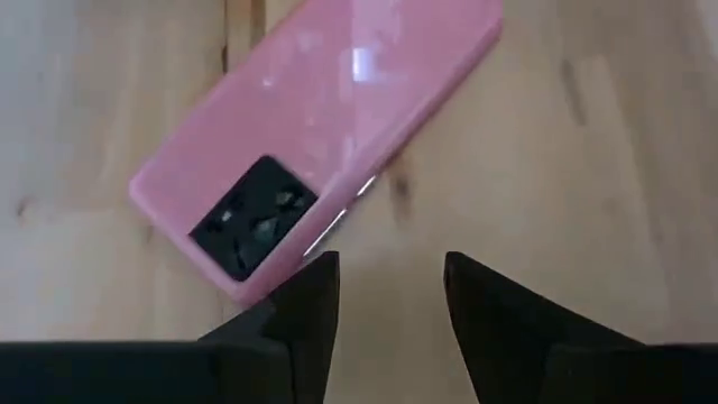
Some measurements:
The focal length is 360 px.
(1) Move the jaws to point at the phone @ (320, 125): how far each way?
(1) right: 2.6 cm and up: 3.7 cm
(2) right: 2.6 cm and down: 3.7 cm
(3) left: 2.6 cm and down: 3.7 cm
(4) left: 2.6 cm and up: 3.7 cm
Solution: (4)
(2) Project the fingertip-to-phone @ (320, 125) vector onto the approach axis: how long is it?
(1) 4.6 cm
(2) 8.4 cm
Solution: (1)
